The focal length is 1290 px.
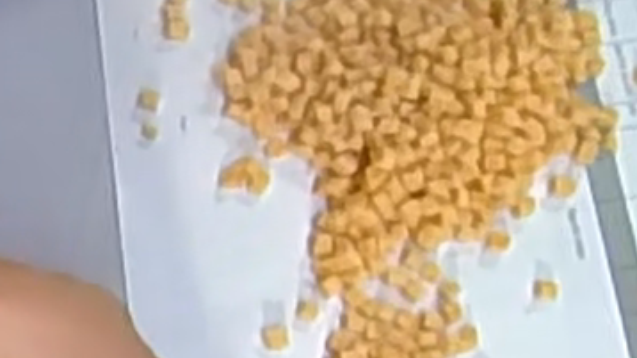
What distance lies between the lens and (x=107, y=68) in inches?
17.93

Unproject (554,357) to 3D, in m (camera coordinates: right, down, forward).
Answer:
(0.078, 0.059, 0.443)

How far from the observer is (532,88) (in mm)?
457

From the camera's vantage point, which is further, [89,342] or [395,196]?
[395,196]

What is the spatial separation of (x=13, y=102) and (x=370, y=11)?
131 mm

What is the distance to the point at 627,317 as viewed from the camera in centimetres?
45.1

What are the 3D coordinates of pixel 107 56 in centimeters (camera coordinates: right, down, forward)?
(-7.5, -4.4, 45.7)

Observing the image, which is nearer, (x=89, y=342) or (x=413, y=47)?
(x=89, y=342)

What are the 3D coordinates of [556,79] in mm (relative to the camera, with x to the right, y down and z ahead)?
(83, -35, 462)

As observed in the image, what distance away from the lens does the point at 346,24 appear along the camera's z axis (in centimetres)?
46.0

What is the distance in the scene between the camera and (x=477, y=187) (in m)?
0.448

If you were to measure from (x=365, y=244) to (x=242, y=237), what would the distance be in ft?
0.138

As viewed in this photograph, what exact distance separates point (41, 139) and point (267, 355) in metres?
0.109

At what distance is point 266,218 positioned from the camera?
447 mm

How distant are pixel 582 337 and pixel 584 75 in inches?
3.70

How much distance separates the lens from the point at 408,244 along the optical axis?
44.5cm

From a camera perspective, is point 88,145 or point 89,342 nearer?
point 89,342

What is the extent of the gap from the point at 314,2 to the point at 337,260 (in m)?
0.096

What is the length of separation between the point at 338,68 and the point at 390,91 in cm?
2.0

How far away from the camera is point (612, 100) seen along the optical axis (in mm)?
476

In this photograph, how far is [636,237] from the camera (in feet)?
1.508
